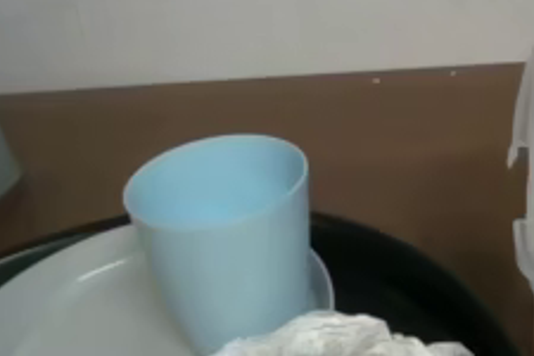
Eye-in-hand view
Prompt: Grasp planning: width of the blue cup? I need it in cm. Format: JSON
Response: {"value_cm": 6.6}

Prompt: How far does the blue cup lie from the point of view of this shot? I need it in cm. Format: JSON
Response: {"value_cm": 29.0}

